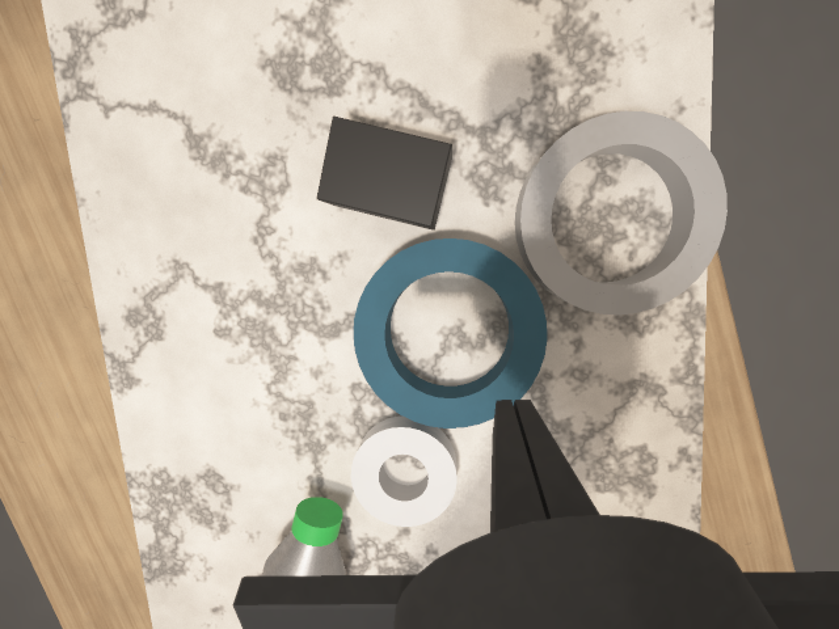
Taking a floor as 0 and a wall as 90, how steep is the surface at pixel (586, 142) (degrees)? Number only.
0
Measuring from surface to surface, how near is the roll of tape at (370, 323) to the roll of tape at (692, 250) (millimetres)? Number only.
5
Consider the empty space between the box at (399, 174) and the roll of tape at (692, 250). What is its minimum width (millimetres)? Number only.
45
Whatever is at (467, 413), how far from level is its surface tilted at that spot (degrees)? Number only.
0
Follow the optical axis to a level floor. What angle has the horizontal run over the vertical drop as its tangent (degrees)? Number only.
10
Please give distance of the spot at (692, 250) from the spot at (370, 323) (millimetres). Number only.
185
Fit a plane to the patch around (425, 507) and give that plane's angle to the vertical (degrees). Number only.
90
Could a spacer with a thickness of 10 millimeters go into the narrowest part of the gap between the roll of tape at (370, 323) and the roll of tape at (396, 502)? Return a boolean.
false
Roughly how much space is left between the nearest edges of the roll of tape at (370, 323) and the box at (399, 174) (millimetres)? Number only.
6
